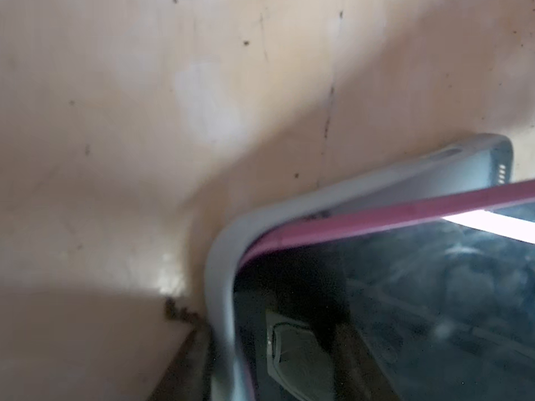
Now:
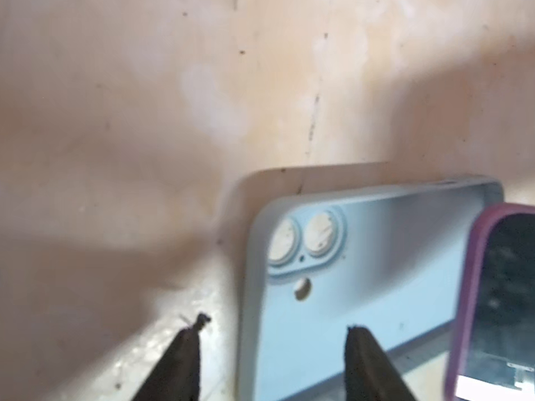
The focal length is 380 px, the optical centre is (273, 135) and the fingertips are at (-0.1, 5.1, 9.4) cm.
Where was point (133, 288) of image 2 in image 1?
[136, 333]
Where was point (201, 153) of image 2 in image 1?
[203, 169]
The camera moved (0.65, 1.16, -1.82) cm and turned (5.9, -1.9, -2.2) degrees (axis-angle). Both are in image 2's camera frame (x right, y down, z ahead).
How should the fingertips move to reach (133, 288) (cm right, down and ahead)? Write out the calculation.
In image 1: (136, 333)
Lens distortion: small
Corrected for the turn = (136, 333) rotated by (-5.9, 1.9, 2.2) degrees = (134, 377)
Parallax in y = 377 - 288 = 89 px
Pixels from centre = 377 - 135 = 242 px
Depth = (focal length * move down - pixels from centre * move ahead) / parallax = (380 * 1.16 - 242 * (-1.82)) / 89 = (440.8 - (-440.44)) / 89 = 881.24 / 89 = 9.9 cm
Right of the camera ≈ -3.6 cm
Down from the camera ≈ 3.8 cm
From the fingertips = (right, down, depth) - fingertips = (-3.6, 3.8, 9.9) - (-0.1, 5.1, 9.4) = (-3.5, -1.3, 0.5) cm
Between the fingers? maybe
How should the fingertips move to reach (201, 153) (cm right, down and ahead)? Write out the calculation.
In image 1: (203, 169)
Lens distortion: small
Corrected for the turn = (203, 169) rotated by (-5.9, 1.9, 2.2) degrees = (213, 206)
Parallax in y = 206 - 153 = 53 px
Pixels from centre = 206 - 135 = 71 px
Depth = (focal length * move down - pixels from centre * move ahead) / parallax = (380 * 1.16 - 71 * (-1.82)) / 53 = (440.8 - (-129.22)) / 53 = 570.02 / 53 = 10.8 cm
Right of the camera = (x - centre x) * depth / focal length = (201 - 273) * 10.8 / 380 = -2.0 cm
Down from the camera = (y - centre y) * depth / focal length = (153 - 135) * 10.8 / 380 = 0.5 cm
From the fingertips = (right, down, depth) - fingertips = (-2.0, 0.5, 10.8) - (-0.1, 5.1, 9.4) = (-1.9, -4.6, 1.4) cm
Between the fingers? no
